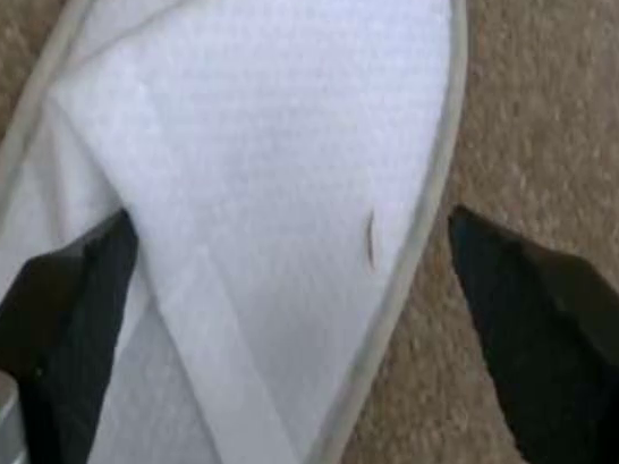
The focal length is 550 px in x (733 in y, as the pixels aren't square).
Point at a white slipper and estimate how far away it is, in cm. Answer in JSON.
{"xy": [246, 84], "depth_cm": 14.6}
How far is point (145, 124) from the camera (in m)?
0.14
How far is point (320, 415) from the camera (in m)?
0.15
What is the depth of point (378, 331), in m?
0.16
